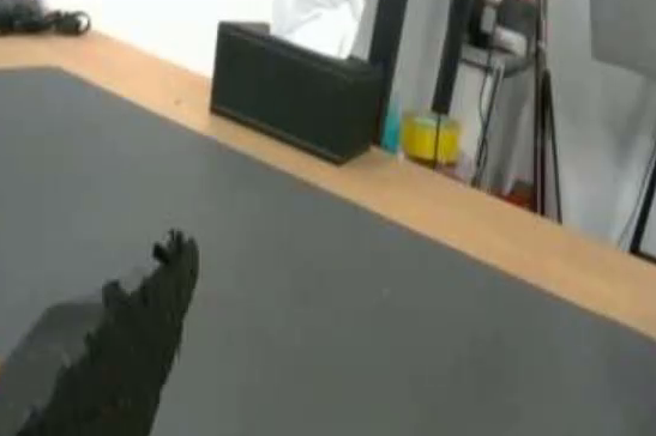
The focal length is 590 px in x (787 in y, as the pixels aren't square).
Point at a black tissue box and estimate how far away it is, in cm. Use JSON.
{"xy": [312, 100], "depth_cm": 77.1}
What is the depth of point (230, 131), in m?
0.775
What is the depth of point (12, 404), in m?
0.074
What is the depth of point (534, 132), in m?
3.058
